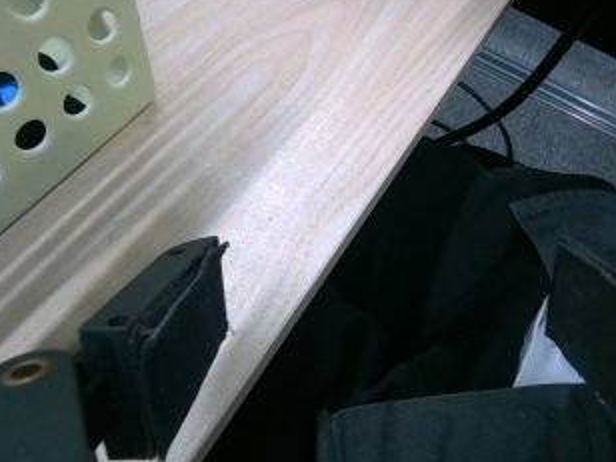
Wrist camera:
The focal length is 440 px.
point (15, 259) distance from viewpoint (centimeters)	12.7
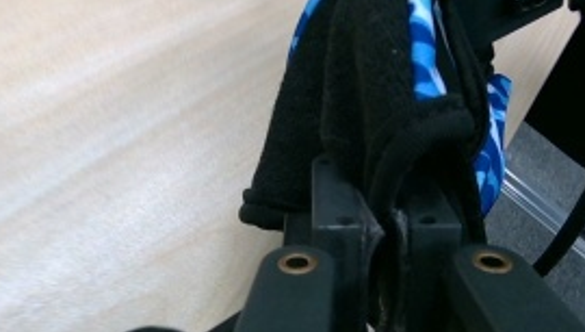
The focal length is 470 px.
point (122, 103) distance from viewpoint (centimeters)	17.0
